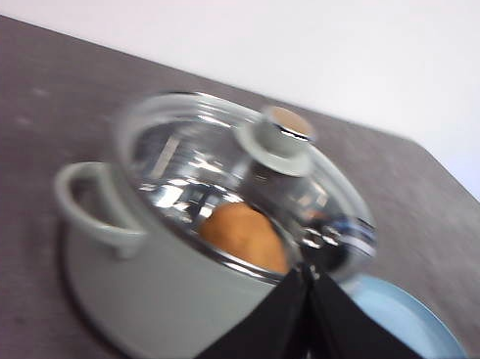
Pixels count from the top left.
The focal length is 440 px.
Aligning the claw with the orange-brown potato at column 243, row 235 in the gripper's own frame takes 5.1 centimetres to the left and 9.1 centimetres down.
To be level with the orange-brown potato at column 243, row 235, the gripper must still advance 20.8 centimetres.
